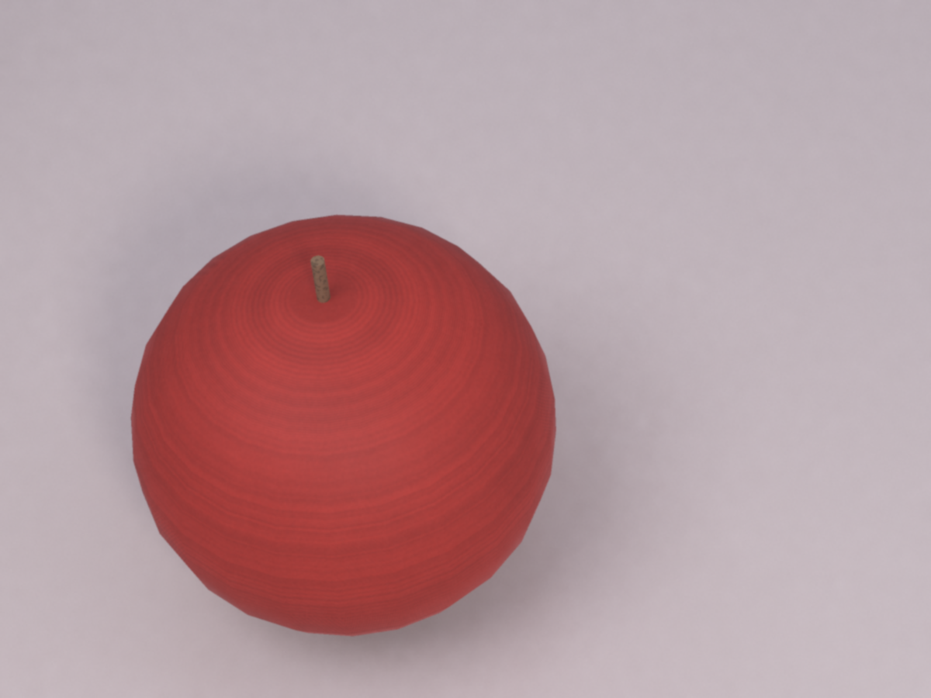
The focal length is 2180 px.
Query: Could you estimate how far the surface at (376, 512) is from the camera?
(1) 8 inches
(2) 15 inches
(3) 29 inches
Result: 2
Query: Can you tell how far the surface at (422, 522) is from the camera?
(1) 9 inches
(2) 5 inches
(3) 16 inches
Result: 3
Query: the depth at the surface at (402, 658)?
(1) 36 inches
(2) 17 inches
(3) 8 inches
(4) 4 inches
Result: 2
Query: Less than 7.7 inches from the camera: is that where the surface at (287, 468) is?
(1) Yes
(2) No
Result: 2
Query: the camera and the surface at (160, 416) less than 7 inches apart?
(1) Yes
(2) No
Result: 2
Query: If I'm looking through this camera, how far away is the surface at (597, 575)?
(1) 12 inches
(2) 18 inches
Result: 2
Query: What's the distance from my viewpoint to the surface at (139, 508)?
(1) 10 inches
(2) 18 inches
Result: 2
